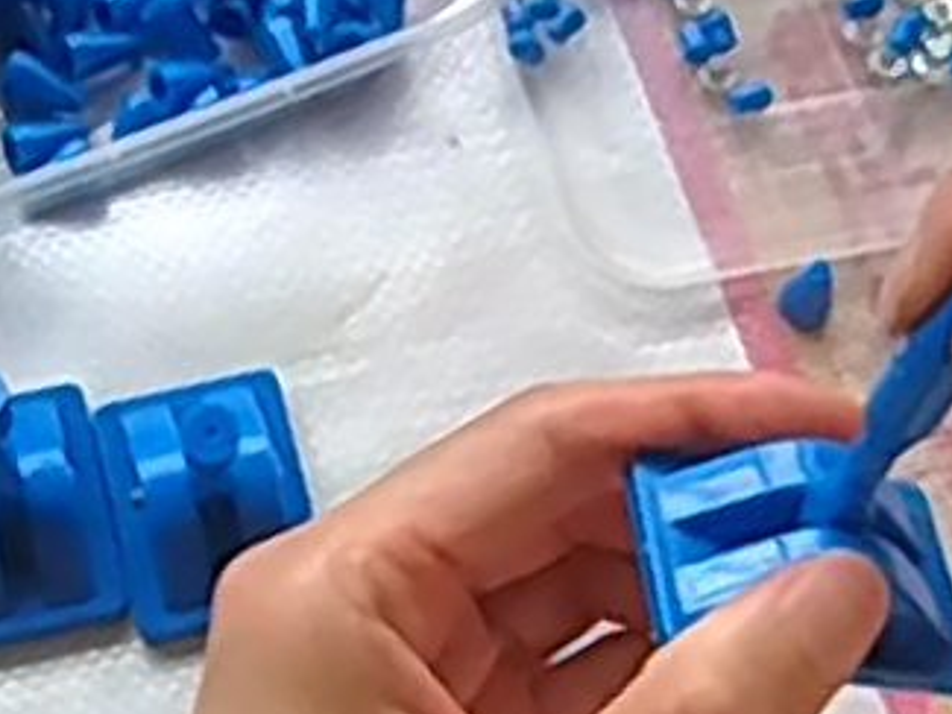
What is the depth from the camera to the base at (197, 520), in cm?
35.9
